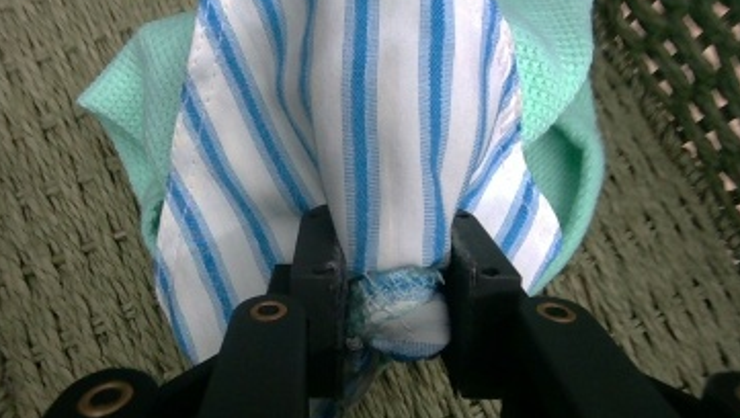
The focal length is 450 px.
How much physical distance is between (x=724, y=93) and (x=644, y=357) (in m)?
0.093

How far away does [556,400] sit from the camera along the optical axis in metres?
0.057

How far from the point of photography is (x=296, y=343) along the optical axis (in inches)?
2.49

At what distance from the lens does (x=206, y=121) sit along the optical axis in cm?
10.1

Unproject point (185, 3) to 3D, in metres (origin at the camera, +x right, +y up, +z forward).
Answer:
(-0.072, 0.080, 0.170)

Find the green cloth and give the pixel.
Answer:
[554,99]

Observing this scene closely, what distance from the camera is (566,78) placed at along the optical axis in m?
0.118

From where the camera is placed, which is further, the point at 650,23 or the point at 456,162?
the point at 650,23

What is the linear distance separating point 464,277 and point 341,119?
0.119 feet

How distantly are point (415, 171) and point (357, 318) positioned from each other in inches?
1.19

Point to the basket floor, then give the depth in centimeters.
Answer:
(25, 203), 15.0 centimeters

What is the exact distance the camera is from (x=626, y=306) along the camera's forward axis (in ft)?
0.537

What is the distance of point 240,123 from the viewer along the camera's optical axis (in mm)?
100

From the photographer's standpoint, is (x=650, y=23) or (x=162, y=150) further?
(x=650, y=23)

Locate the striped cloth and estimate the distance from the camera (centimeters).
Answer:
[363,121], 8.2 centimeters

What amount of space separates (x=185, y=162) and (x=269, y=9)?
40 mm

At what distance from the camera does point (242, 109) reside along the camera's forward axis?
0.327 ft

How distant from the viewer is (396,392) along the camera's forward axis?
151 mm

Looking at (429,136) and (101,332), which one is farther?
(101,332)

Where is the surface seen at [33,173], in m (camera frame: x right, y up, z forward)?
(-0.120, 0.013, 0.152)
